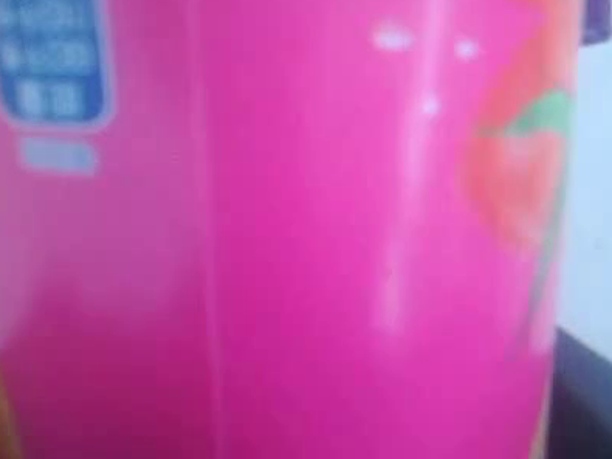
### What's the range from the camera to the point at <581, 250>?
8.3 inches

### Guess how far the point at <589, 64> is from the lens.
8.0 inches

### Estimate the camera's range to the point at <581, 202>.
8.2 inches

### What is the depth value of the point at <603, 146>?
8.2 inches

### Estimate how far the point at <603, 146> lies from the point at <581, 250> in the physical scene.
1.1 inches

